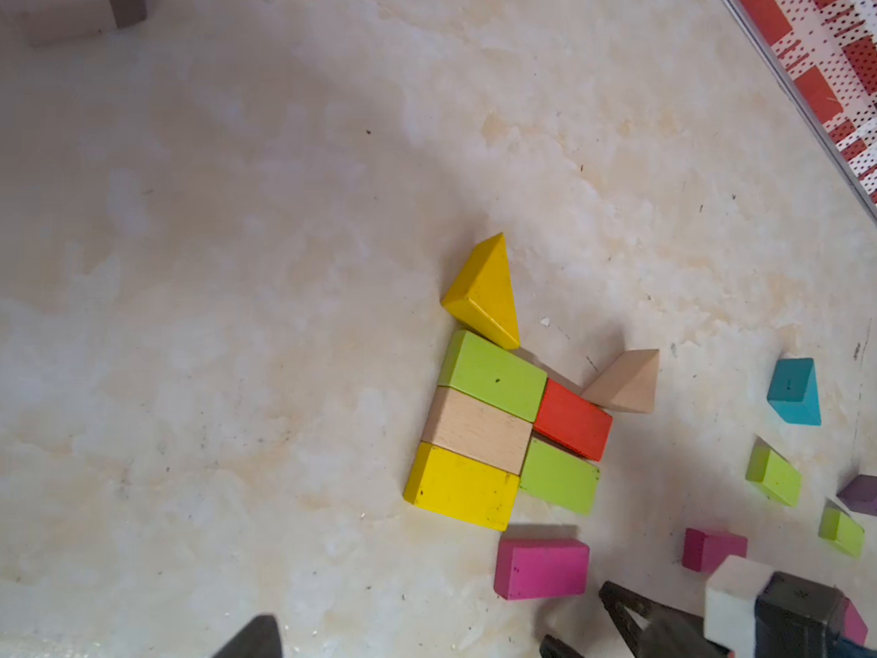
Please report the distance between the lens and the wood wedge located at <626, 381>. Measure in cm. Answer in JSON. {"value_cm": 28.8}
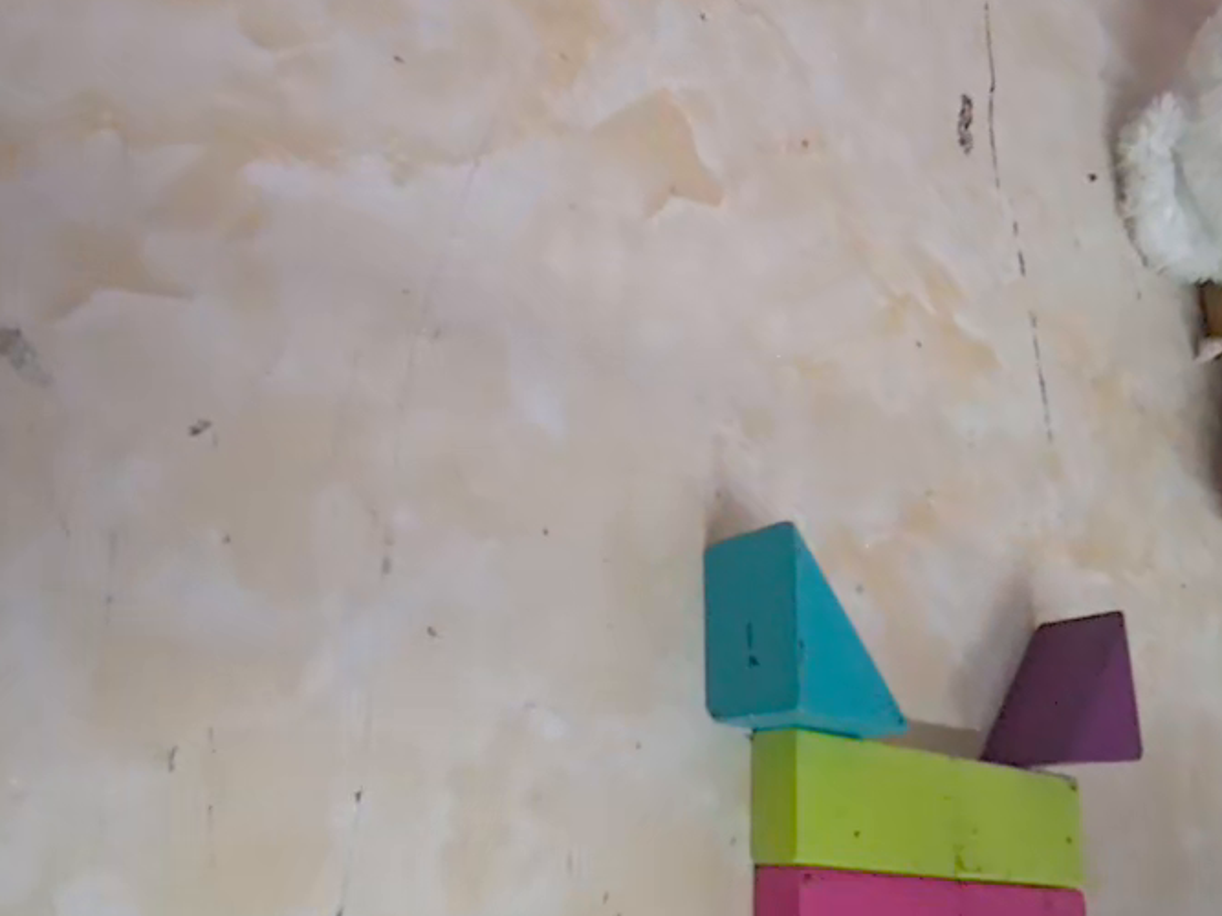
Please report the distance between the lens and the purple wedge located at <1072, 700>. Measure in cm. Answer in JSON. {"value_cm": 35.2}
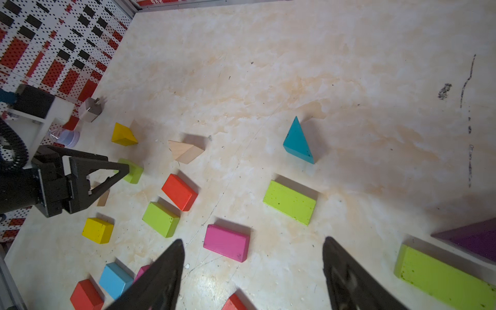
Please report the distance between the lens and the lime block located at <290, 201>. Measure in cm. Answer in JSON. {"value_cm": 21.2}
